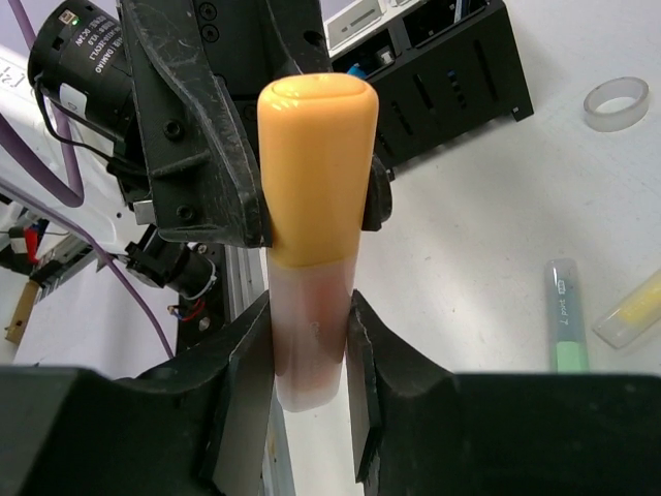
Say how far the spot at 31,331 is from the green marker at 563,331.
1.040 metres
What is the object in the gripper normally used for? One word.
Highlighting
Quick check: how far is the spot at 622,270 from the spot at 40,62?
0.401 metres
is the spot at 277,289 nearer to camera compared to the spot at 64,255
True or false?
true
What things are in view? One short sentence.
There are orange, green and yellow highlighters, a translucent ring, a black box, cables and black robot grippers around a white table.
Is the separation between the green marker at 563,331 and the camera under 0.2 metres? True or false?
false
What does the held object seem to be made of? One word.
Plastic
